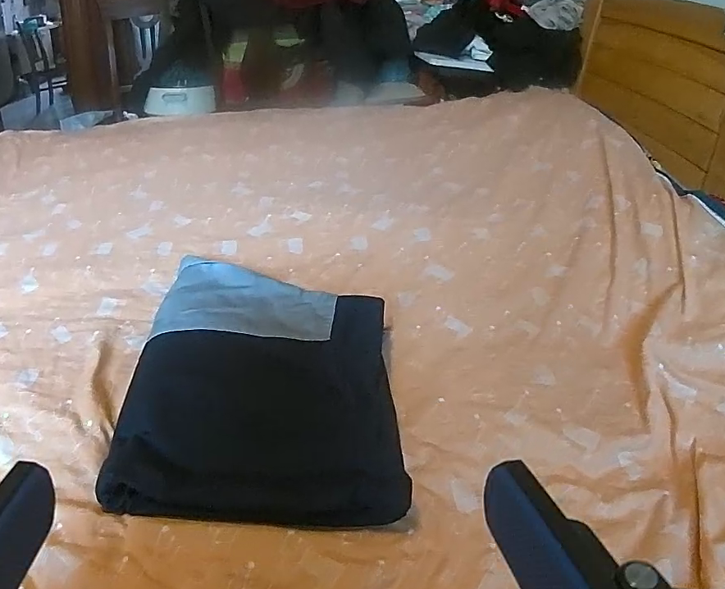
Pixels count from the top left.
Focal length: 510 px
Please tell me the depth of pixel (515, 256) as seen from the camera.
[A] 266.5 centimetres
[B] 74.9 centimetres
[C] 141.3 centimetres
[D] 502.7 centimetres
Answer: B
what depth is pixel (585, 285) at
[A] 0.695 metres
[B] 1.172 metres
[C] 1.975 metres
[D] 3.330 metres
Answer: A
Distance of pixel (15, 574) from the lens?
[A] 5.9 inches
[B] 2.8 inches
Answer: B
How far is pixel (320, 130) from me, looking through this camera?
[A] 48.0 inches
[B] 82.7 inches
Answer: A
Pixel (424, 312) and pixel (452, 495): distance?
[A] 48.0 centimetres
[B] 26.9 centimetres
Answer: B
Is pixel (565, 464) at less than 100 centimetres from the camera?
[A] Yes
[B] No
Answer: A
